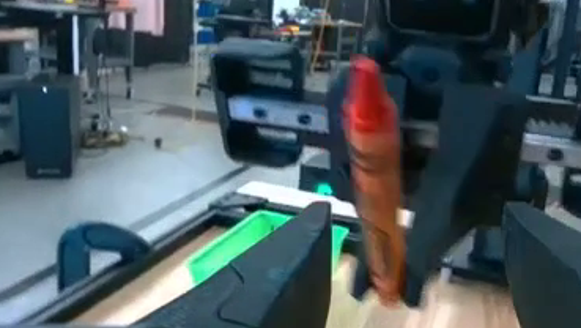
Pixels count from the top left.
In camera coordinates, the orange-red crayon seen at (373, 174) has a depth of 0.104 m.
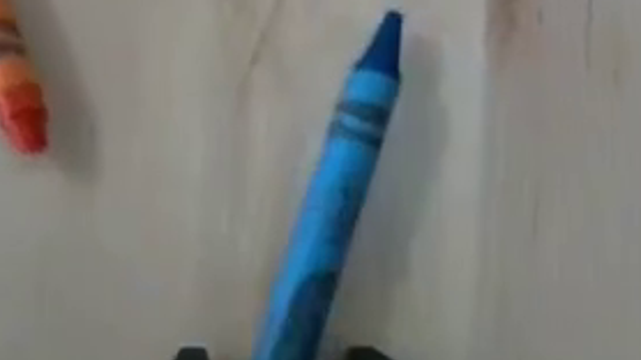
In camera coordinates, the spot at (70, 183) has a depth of 0.106 m.
